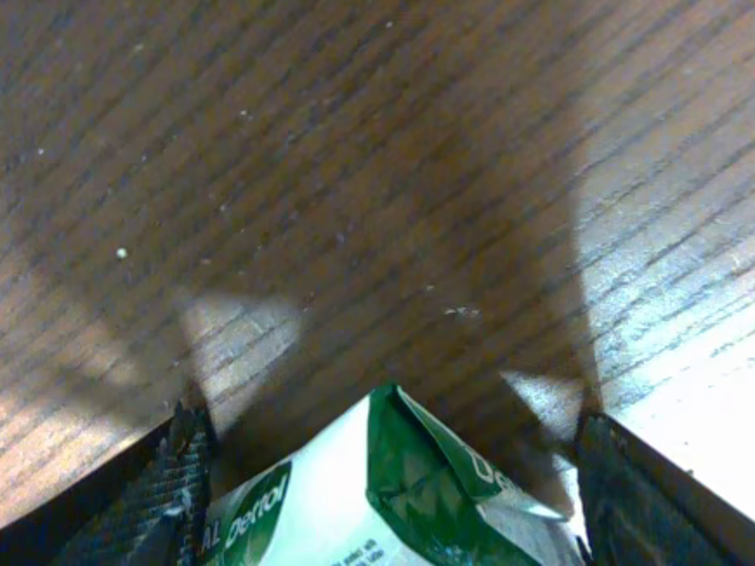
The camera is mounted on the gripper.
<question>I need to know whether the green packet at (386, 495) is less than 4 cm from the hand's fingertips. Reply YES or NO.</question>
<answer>YES.</answer>
